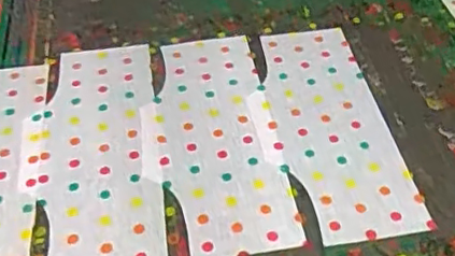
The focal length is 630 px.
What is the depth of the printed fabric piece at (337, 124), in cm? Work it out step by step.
Opposite edges: (284, 33), (380, 239)
Real size ≈ 23.5 cm
Apparent size = sqrt((380 - 284)^2 + (239 - 33)^2) = 227 px
Depth = focal length * real size / apparent size = 630 * 23.5 / 227 = 65.2 cm
